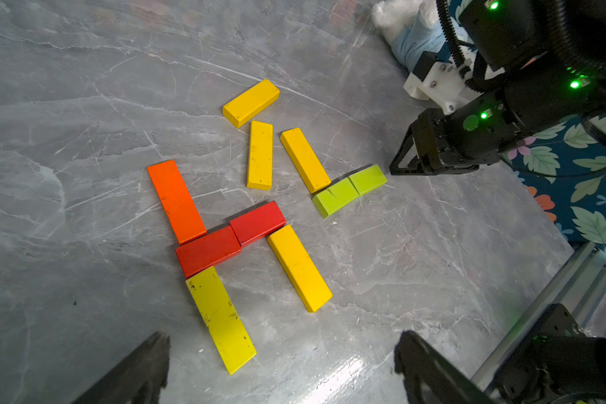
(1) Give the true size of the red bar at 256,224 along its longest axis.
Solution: ~58mm
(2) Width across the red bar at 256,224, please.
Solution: ~32mm
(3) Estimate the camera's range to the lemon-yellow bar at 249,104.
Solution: ~331mm
